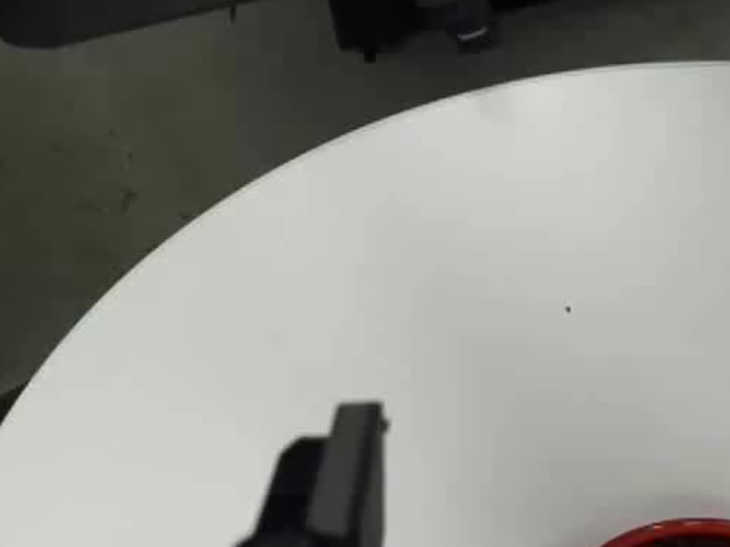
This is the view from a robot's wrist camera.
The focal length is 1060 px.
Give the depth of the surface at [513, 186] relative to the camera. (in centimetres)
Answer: 53.3 centimetres.
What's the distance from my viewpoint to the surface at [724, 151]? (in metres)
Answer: 0.507 metres.
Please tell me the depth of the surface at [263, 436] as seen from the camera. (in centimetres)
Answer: 58.4 centimetres.
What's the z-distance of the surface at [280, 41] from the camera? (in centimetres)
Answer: 131.6 centimetres.
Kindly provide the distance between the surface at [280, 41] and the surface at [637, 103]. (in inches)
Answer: 33.8 inches.
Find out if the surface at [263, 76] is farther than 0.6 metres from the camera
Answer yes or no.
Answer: Yes.
